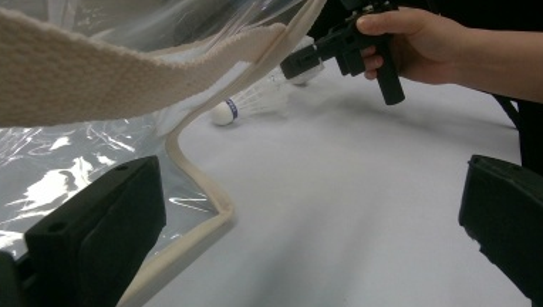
Of the surface at [159, 148] and the surface at [397, 286], the one nearer the lens is the surface at [397, 286].
The surface at [131, 104] has a depth from the camera of 3 inches.
The camera sees the surface at [509, 171] at a depth of 3 inches.
From the surface at [344, 130] to the surface at [159, 148] it is 7 inches.
Measured in 3D, the distance from the surface at [509, 171] to the surface at [397, 286] is 5 inches.
In terms of distance to the camera, between the surface at [408, 104] and the surface at [344, 130] the larger belongs to the surface at [408, 104].
The camera sees the surface at [485, 70] at a depth of 12 inches.
The 3D distance between the surface at [131, 104] and the surface at [408, 104] comes to 17 inches.
